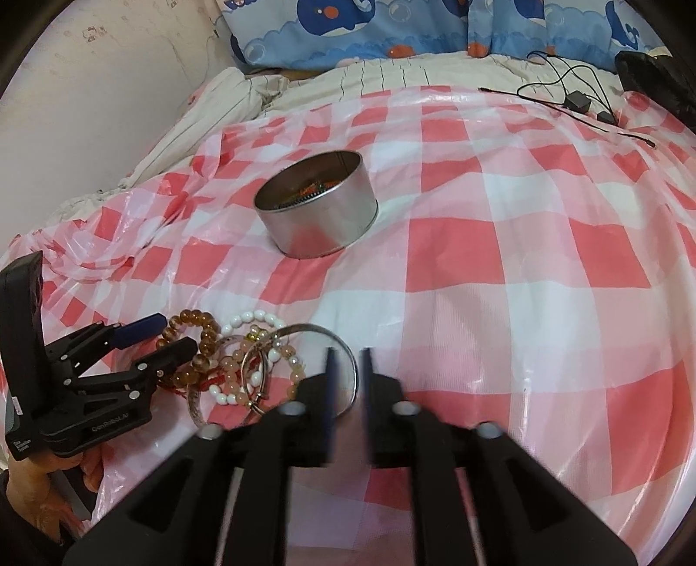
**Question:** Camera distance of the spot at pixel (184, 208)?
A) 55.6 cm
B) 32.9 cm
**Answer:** B) 32.9 cm

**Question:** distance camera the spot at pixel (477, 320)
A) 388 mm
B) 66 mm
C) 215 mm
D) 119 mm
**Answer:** D) 119 mm

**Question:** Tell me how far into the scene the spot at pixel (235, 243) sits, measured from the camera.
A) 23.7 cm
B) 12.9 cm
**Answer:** A) 23.7 cm

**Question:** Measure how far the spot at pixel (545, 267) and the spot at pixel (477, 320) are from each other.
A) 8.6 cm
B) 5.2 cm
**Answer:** B) 5.2 cm

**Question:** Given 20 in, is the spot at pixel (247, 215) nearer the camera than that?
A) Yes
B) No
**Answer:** A) Yes

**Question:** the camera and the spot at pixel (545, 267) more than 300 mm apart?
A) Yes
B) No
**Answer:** B) No

